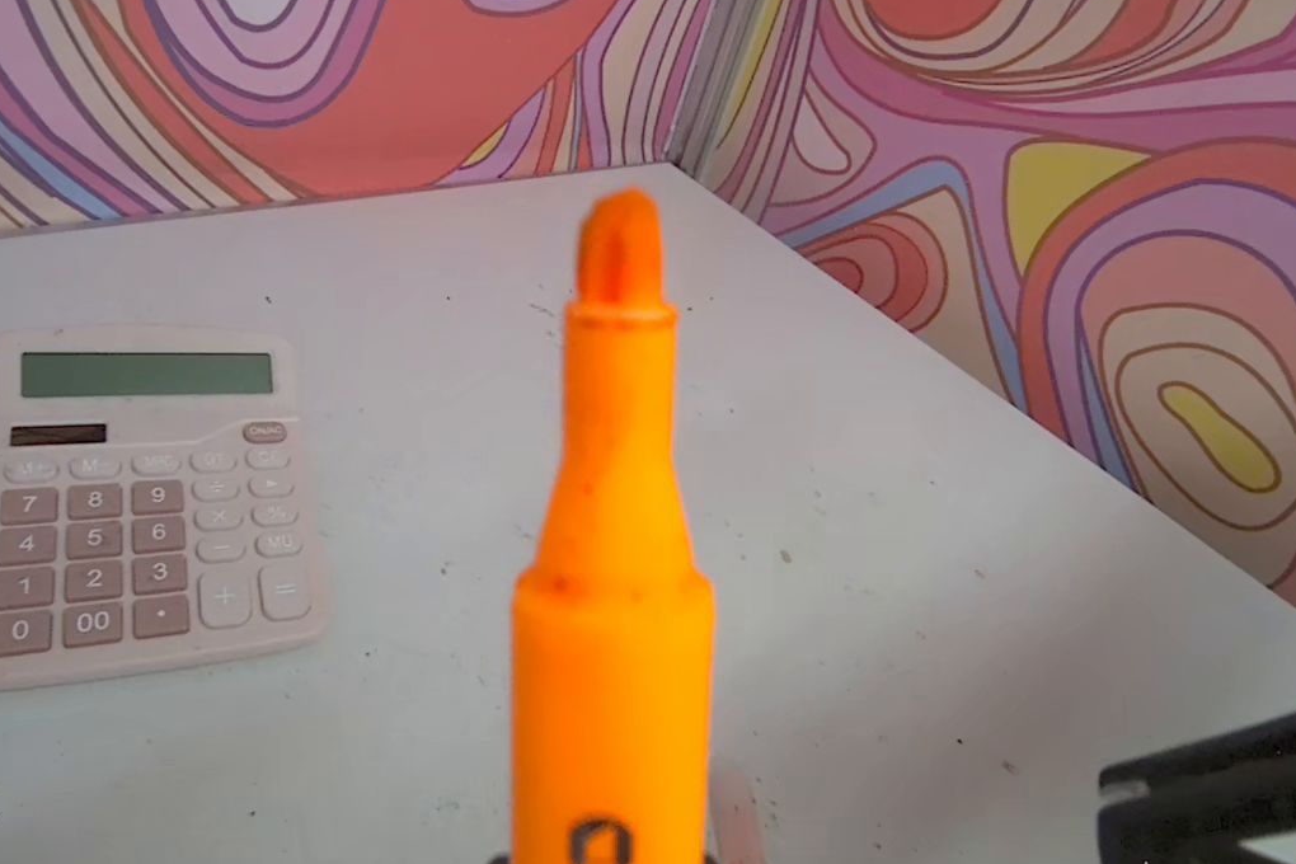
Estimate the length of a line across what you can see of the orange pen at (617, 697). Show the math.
Real size ≈ 1.5 cm
Opposite edges: (512, 695), (709, 699)
Size in the image = √((709 - 512)² + (699 - 695)²) = 197 px
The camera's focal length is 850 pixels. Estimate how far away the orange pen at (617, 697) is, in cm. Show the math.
Depth = focal length · real size / size in the image = 850 · 1.5 / 197 = 6.5 cm
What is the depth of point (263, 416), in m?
0.382
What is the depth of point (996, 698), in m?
0.424
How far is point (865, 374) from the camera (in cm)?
63.0
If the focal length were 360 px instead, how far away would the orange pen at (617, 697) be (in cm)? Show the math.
Depth = focal length · real size / size in the image = 360 · 1.5 / 197 = 2.7 cm
